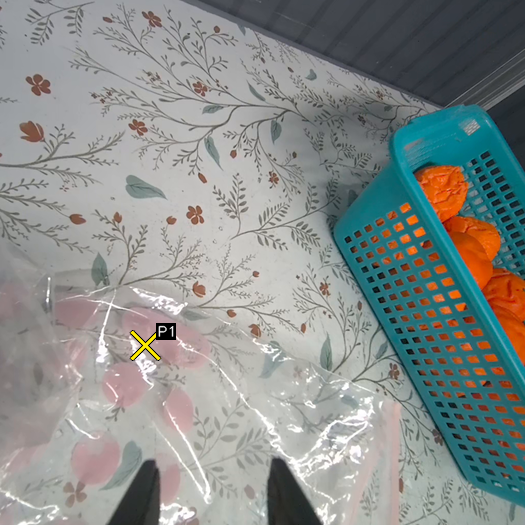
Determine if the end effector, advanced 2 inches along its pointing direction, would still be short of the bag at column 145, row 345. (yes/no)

yes

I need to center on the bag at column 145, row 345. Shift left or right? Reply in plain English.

With respect to the fingers, the bag at column 145, row 345 is located on the left.

